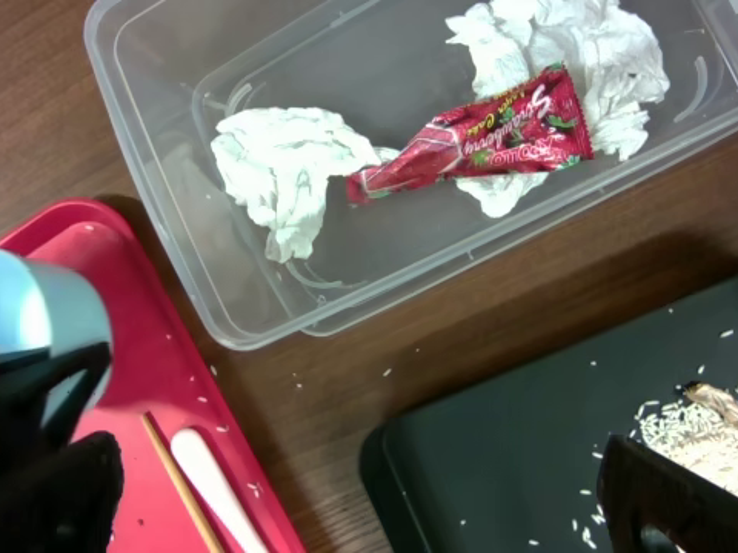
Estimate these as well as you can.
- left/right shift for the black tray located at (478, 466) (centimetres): right by 7
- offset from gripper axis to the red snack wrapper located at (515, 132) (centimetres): right by 8 and up by 3
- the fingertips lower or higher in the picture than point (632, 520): higher
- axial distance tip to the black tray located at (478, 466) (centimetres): 15
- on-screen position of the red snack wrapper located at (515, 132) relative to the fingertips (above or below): above
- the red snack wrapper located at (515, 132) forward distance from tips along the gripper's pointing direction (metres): 0.21
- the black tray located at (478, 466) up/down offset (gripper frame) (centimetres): down by 16
